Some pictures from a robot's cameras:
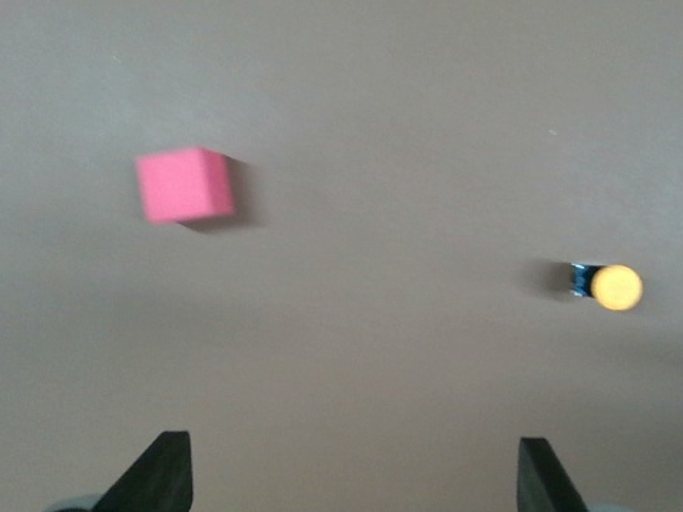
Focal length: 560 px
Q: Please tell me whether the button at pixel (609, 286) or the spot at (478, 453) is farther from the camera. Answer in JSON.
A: {"answer": "spot at (478, 453)"}
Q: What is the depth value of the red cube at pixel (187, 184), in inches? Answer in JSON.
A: {"answer_in": 20.0}
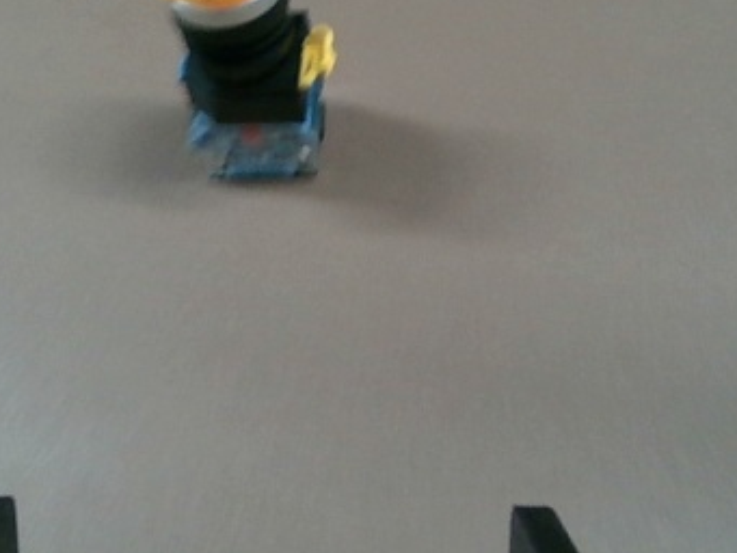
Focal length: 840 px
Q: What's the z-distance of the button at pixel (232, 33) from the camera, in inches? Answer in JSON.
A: {"answer_in": 7.3}
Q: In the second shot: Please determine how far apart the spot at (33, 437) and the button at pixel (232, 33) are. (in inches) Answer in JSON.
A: {"answer_in": 4.4}
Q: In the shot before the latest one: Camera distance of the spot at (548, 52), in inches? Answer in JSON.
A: {"answer_in": 20.0}
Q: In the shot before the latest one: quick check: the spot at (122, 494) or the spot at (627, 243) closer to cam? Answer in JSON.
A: {"answer": "spot at (122, 494)"}
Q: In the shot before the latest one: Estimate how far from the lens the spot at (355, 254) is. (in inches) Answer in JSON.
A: {"answer_in": 21.6}
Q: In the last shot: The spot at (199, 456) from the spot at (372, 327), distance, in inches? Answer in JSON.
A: {"answer_in": 2.1}
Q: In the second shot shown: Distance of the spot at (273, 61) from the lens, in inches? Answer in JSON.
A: {"answer_in": 7.8}
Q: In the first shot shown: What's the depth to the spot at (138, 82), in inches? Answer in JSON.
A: {"answer_in": 22.3}
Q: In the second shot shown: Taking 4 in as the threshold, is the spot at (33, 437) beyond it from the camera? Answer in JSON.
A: {"answer": true}
